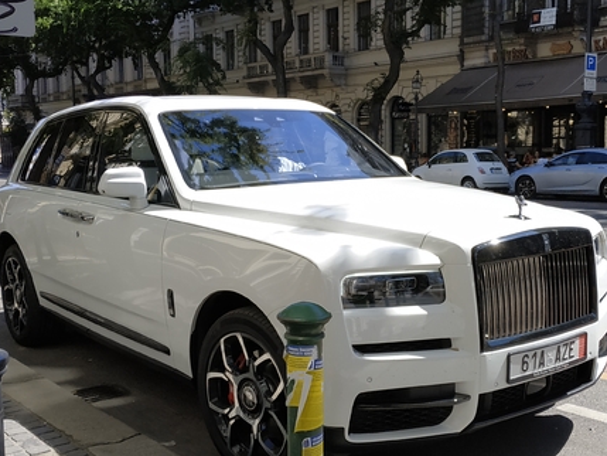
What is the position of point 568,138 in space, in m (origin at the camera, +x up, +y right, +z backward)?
(3.36, 9.87, -30.76)

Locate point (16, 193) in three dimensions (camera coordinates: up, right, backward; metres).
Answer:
(0.28, -2.29, -6.85)

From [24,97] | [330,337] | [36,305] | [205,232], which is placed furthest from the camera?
[24,97]

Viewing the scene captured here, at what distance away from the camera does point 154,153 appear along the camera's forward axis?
5036mm

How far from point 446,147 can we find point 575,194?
1303cm

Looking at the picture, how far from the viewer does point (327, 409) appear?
3.51 metres

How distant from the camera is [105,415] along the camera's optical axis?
492 centimetres

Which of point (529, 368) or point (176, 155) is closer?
point (529, 368)

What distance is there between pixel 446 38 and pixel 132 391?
31430 millimetres

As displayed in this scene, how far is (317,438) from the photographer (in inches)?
108

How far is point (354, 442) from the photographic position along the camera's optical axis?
353 cm

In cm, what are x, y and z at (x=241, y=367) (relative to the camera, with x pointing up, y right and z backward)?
(-67, -30, -404)

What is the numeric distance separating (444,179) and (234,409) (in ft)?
71.9

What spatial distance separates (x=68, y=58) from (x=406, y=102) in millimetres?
20929

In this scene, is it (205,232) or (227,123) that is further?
(227,123)

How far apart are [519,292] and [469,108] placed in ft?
94.6

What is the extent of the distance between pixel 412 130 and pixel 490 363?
33.7 meters

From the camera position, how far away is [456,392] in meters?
3.61

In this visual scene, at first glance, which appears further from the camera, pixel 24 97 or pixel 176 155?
pixel 24 97

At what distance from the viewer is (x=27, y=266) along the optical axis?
6588 millimetres

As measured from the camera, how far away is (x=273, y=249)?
3.78 m

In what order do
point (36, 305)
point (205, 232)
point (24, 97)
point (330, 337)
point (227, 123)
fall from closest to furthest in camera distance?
point (330, 337) → point (205, 232) → point (227, 123) → point (36, 305) → point (24, 97)

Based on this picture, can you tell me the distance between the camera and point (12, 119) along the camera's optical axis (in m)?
65.6
